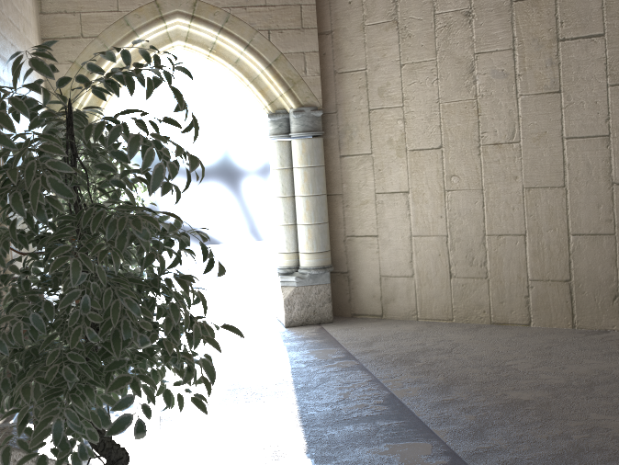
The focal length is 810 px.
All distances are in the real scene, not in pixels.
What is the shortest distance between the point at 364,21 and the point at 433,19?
0.61m

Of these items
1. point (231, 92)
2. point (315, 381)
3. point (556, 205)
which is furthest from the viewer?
point (231, 92)

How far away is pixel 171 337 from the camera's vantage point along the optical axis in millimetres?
2130

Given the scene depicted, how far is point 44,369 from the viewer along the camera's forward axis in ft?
6.30

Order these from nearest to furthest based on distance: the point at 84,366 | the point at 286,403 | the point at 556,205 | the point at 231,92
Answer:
the point at 84,366, the point at 286,403, the point at 556,205, the point at 231,92

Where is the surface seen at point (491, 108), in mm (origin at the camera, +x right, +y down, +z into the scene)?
(1348, -913, 5990)

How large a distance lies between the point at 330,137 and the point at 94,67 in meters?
4.76

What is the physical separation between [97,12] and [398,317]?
132 inches

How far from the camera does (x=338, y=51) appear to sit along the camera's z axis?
6.68 meters

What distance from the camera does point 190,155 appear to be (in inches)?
81.1

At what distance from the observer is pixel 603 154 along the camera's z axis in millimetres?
5572

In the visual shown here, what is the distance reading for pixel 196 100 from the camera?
823cm

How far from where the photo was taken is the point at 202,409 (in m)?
2.19

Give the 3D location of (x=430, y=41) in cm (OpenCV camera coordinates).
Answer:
(93, -146, 621)

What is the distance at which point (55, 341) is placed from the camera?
228 cm

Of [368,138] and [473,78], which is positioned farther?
[368,138]

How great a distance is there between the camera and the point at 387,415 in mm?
4098

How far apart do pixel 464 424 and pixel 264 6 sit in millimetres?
3876

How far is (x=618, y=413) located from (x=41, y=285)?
2.89 m

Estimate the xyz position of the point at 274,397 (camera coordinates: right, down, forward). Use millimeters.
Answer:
(-198, 927, 4583)

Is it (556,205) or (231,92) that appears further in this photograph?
(231,92)

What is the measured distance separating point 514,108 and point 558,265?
117 cm

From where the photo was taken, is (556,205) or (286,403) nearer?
(286,403)
